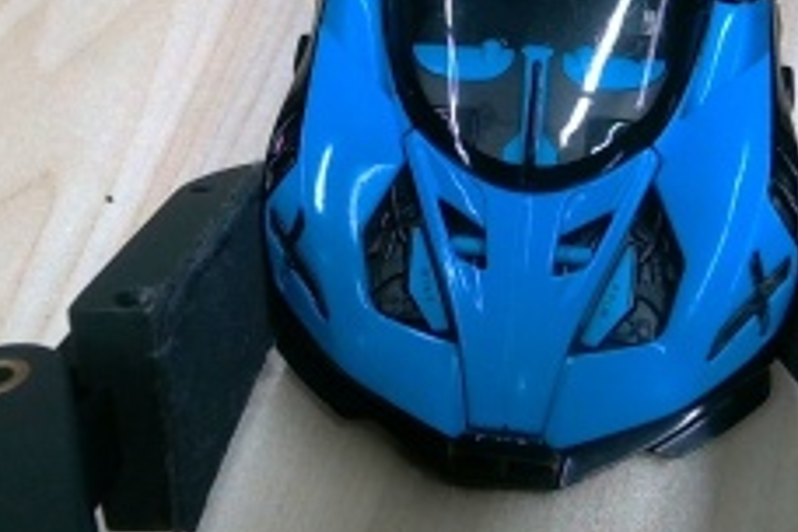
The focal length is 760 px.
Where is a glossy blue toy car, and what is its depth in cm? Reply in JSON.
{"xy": [537, 169], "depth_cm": 8.4}
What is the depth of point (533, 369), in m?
0.085
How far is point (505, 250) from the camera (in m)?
0.082
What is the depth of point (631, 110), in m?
0.086
